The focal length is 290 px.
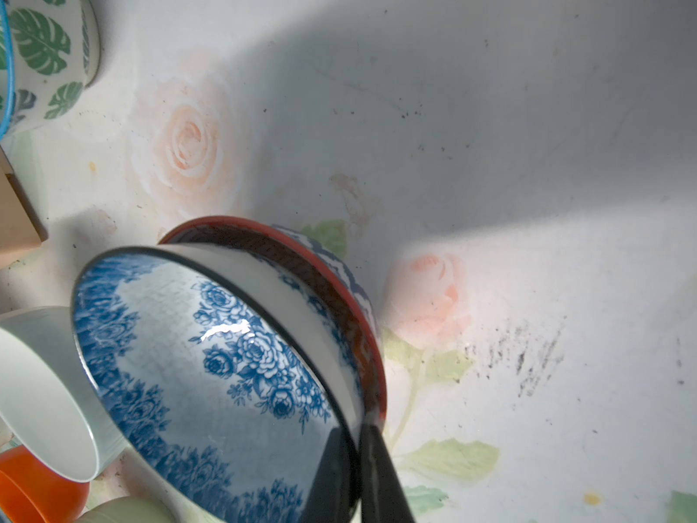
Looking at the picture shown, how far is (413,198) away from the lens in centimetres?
13.9

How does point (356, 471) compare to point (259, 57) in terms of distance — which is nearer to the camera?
point (356, 471)

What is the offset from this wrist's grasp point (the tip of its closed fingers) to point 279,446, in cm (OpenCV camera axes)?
(-3.2, 2.6, 3.8)

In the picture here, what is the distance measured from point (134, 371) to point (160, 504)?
305mm

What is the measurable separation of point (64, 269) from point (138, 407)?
20.6 centimetres

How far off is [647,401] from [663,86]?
0.119 metres

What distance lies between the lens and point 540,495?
15.8cm

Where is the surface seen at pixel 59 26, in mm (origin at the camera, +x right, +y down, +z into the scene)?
(-133, -100, 137)

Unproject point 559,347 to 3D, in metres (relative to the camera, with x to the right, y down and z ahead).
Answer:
(0.097, 0.037, 0.135)

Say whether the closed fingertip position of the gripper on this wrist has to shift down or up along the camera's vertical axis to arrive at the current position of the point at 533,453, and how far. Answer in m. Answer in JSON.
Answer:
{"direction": "down", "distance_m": 0.041}

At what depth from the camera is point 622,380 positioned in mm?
130

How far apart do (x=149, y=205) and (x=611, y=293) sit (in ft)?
0.848

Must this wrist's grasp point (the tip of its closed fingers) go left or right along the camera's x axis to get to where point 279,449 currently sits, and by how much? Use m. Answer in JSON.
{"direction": "left", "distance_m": 0.032}

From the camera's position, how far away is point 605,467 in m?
0.142

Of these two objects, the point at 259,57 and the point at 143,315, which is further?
the point at 259,57

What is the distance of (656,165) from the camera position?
10.7 centimetres

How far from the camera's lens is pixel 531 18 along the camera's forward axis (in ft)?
0.355

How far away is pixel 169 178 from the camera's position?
18.5cm

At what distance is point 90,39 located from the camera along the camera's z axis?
0.159 meters

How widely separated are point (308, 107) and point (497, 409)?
0.567 ft

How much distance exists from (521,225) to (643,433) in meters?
0.107

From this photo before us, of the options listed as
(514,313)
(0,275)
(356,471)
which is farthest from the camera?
(0,275)

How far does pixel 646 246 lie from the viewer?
0.375ft

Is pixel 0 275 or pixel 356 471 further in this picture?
pixel 0 275

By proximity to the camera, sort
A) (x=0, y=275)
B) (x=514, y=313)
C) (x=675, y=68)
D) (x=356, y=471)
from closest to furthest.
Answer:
(x=356, y=471) < (x=675, y=68) < (x=514, y=313) < (x=0, y=275)

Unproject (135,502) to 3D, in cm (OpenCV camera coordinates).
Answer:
(-23.5, 24.7, 31.4)

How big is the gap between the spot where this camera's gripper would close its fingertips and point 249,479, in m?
0.066
